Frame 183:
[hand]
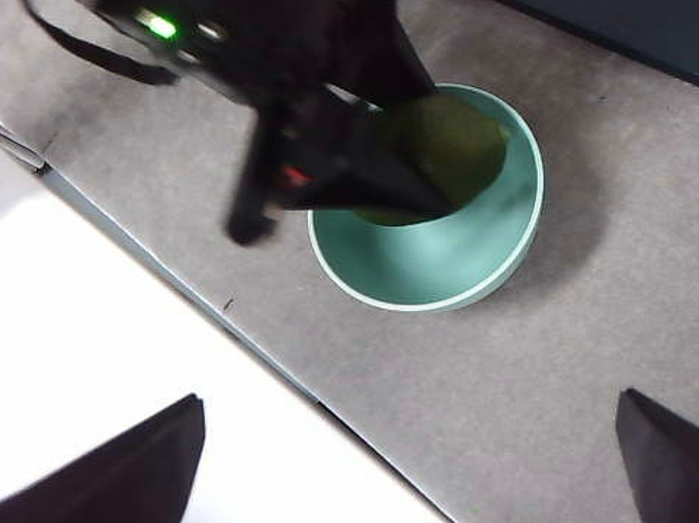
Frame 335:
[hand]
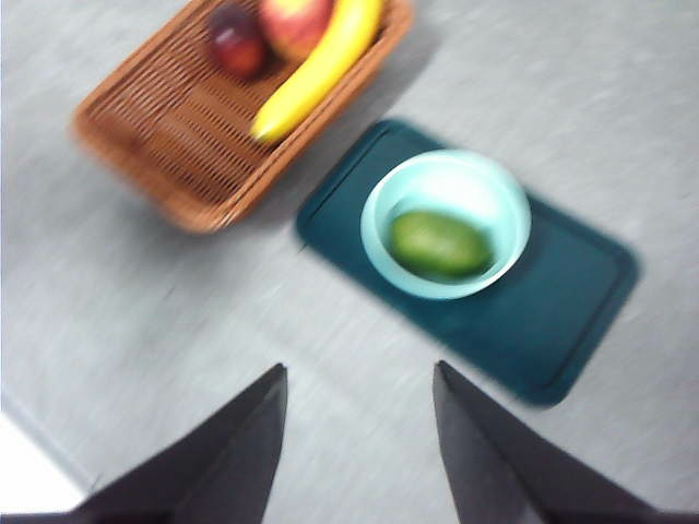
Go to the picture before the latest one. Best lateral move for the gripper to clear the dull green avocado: left.
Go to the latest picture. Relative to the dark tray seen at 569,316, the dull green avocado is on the left in the image.
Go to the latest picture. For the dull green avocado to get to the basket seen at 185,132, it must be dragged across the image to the left.
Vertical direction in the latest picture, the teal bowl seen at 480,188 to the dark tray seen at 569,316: down.
